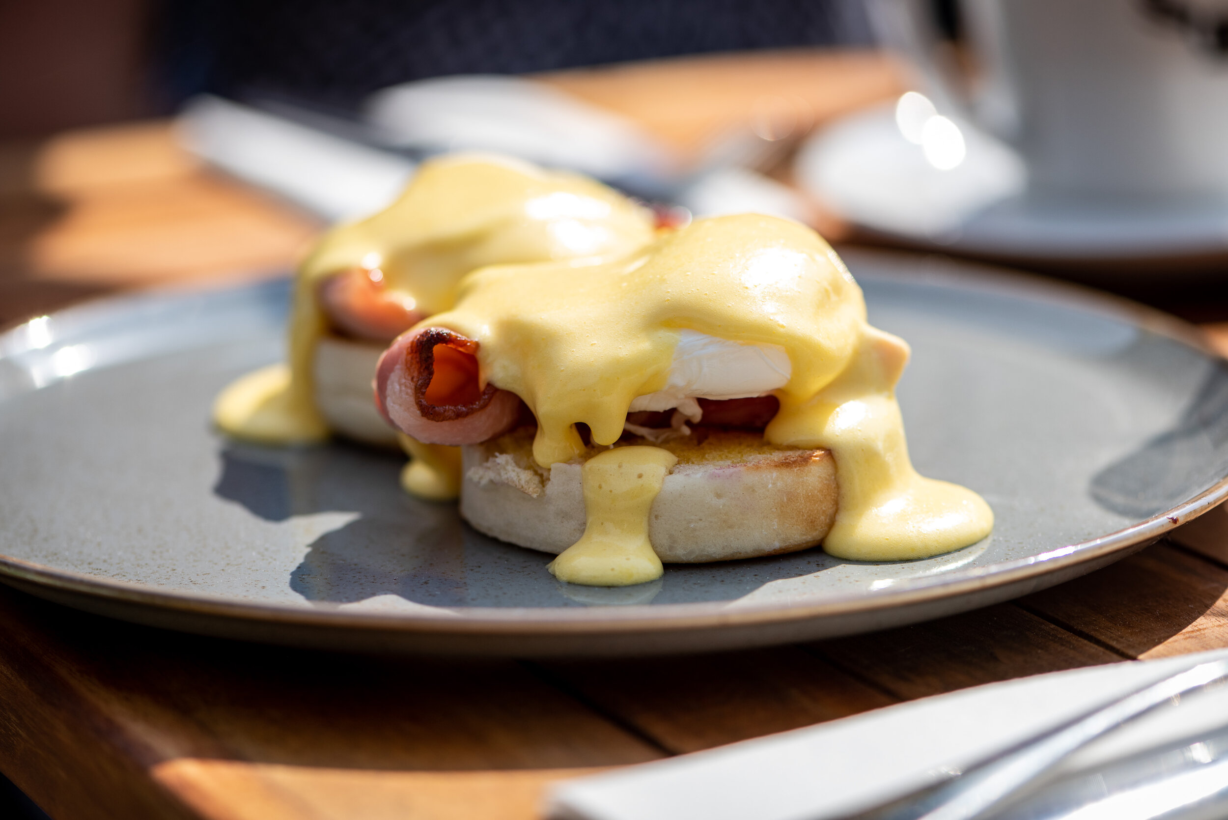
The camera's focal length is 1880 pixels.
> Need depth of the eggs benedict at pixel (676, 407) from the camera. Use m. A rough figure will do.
around 0.43m
